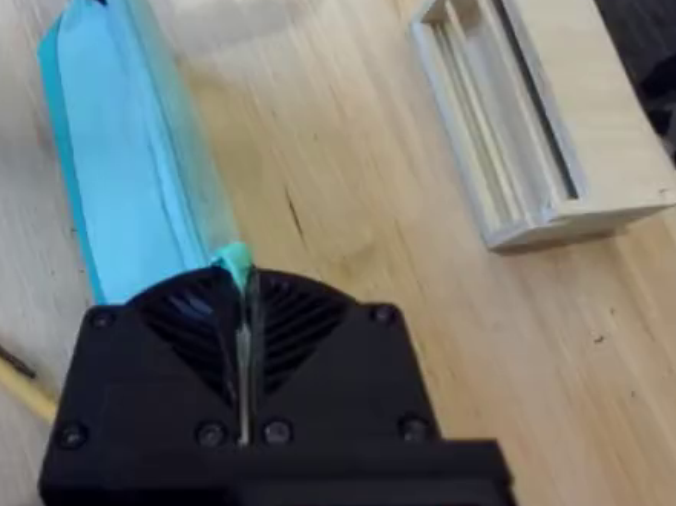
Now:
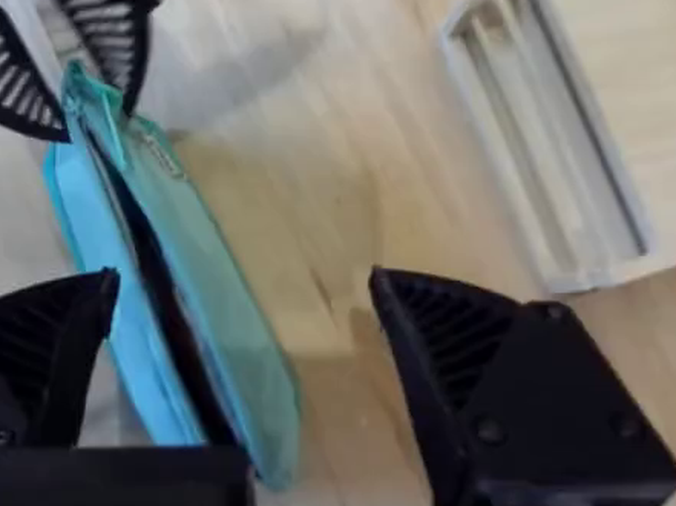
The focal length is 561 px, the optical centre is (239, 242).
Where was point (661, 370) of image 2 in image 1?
[579, 327]
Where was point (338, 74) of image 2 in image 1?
[324, 33]
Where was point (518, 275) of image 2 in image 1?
[466, 229]
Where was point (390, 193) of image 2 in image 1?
[362, 140]
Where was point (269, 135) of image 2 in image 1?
[259, 69]
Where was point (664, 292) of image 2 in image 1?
[582, 262]
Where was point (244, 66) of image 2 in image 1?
[242, 8]
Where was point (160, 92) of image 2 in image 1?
[161, 11]
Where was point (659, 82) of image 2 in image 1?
[589, 75]
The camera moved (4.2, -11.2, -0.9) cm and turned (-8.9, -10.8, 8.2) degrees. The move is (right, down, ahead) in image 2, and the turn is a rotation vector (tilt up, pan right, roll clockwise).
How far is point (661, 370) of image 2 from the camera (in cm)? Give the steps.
Match in image 1: (579, 327)
Lens distortion: small
Without the rotation = (579, 327) rotated by (8.9, 10.8, -8.2) degrees = (746, 181)
Parallax in y = 181 - 370 = -189 px
Pixels from centre = 181 - 242 = -61 px
Depth = (focal length * move down - pixels from centre * move ahead) / parallax = (561 * (-11.2) - (-61) * (-0.9)) / (-189) = (-6283.2 - 54.9) / (-189) = -6338.1 / (-189) = 33.5 cm
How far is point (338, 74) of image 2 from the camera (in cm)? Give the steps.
Match in image 1: (324, 33)
Lens distortion: small
Without the rotation = (324, 33) rotated by (8.9, 10.8, -8.2) degrees = (406, -105)
Parallax in y = -105 - 74 = -179 px
Pixels from centre = -105 - 242 = -347 px
Depth = (focal length * move down - pixels from centre * move ahead) / parallax = (561 * (-11.2) - (-347) * (-0.9)) / (-179) = (-6283.2 - 312.3) / (-179) = -6595.5 / (-179) = 36.8 cm
